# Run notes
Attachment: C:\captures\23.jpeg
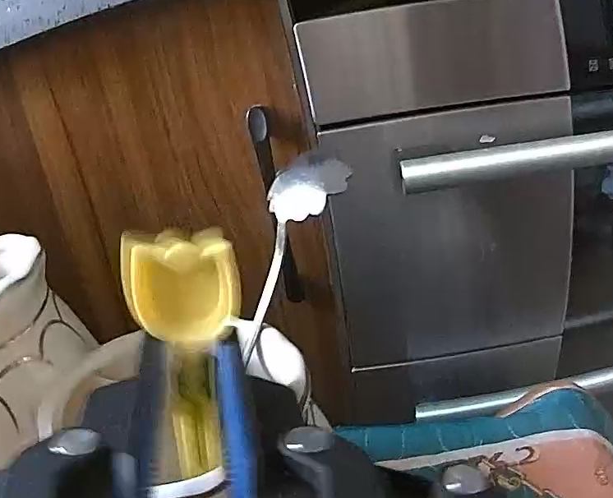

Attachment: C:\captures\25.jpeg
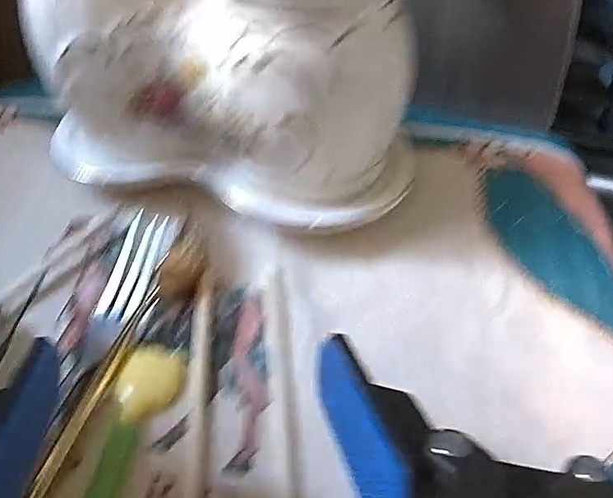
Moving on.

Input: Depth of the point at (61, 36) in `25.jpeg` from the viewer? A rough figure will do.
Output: Roughly 17 centimetres from the viewpoint.
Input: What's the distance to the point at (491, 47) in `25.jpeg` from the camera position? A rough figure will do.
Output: Around 43 centimetres.
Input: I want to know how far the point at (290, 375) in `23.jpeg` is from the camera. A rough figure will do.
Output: It's about 14 centimetres away.
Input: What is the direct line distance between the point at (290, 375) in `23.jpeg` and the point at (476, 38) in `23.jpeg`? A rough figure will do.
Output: Around 29 centimetres.
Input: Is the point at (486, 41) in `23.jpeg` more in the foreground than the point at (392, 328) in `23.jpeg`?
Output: Yes
